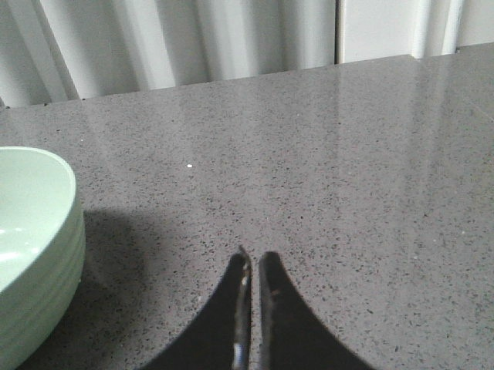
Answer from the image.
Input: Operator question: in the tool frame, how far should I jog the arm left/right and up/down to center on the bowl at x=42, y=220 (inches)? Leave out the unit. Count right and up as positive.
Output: [-6.6, -2.8]
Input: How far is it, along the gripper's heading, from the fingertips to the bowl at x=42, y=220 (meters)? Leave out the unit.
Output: 0.183
